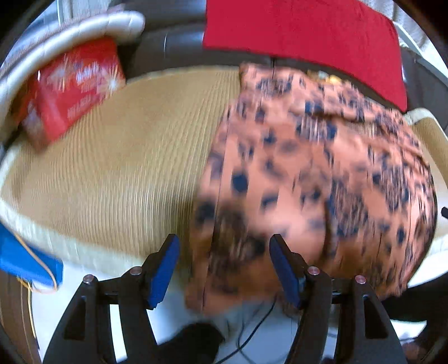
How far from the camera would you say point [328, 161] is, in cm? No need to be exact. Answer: 17 cm
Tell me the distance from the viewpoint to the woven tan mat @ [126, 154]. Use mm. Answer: 181 mm
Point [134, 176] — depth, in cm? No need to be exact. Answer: 16 cm
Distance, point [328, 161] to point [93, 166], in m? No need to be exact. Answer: 0.29 m
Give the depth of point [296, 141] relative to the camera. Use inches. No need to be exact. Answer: 7 in
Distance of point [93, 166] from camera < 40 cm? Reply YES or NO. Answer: YES
